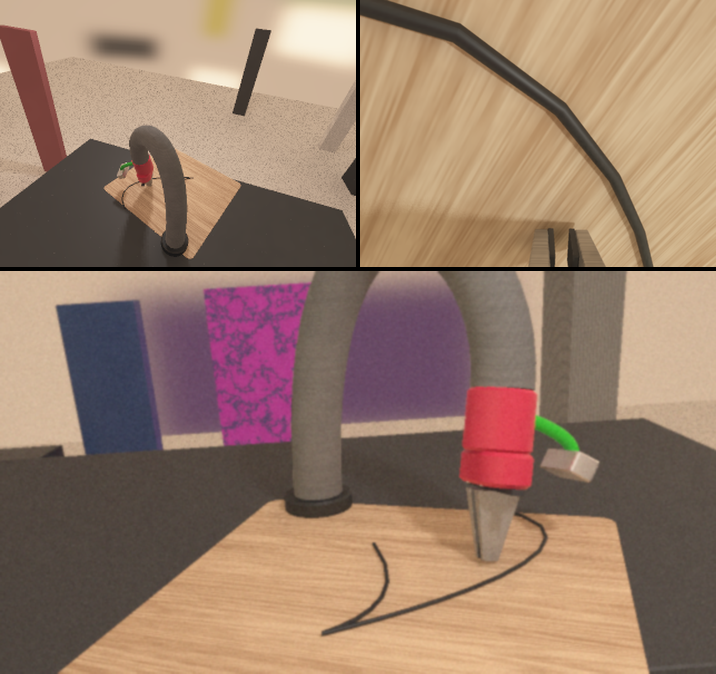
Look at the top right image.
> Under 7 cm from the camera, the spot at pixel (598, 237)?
No
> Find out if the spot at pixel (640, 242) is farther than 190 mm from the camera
No
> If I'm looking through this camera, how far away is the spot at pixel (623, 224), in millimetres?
Approximately 120 mm
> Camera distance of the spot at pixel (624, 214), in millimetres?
Approximately 117 mm
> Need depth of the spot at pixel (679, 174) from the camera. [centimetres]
Approximately 11.1 cm
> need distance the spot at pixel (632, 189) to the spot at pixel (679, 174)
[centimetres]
Approximately 2.0 cm
